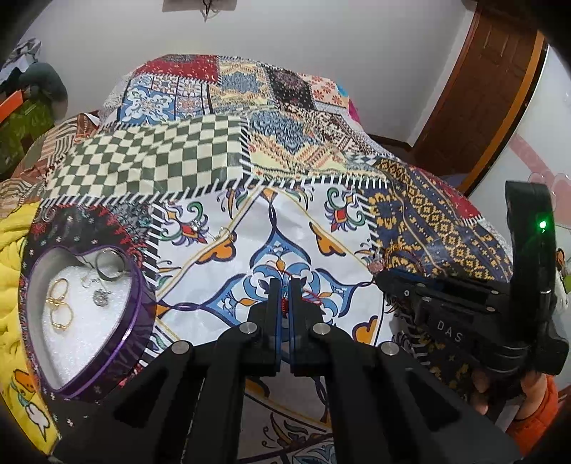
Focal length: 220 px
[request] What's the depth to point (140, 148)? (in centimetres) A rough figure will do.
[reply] 19 centimetres or so.
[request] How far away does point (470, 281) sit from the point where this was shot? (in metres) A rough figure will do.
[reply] That's 0.14 metres.
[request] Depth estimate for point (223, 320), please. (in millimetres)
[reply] It's about 127 millimetres away.
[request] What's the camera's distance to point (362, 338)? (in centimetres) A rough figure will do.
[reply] Point (362, 338) sits about 14 centimetres away.
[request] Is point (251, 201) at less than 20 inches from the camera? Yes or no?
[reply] yes
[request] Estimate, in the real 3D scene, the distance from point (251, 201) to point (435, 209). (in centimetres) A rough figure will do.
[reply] Close to 22 centimetres.
